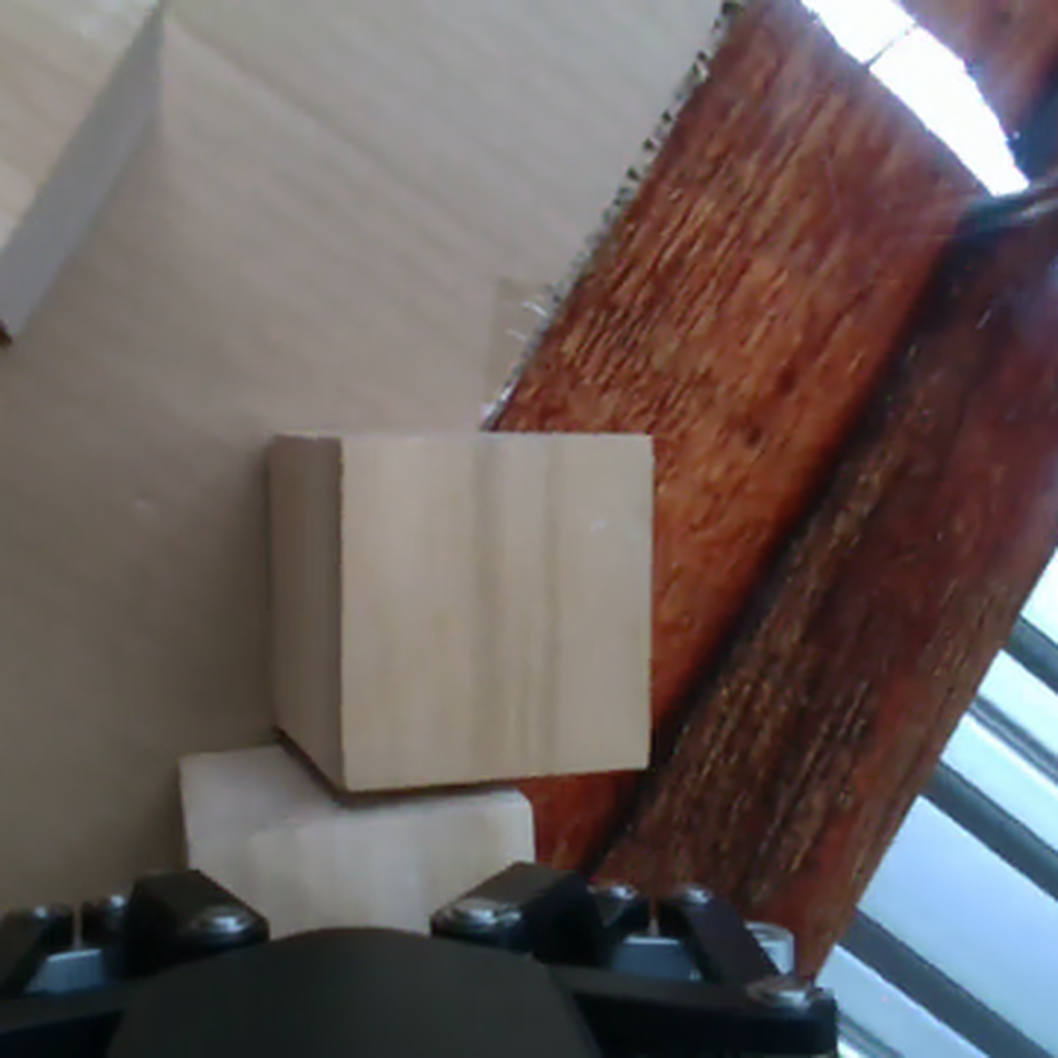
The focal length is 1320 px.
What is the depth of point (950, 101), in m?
0.31
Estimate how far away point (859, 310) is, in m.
0.31
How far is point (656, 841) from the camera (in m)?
0.30
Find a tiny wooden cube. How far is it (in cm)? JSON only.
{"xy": [459, 542], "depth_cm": 22.6}
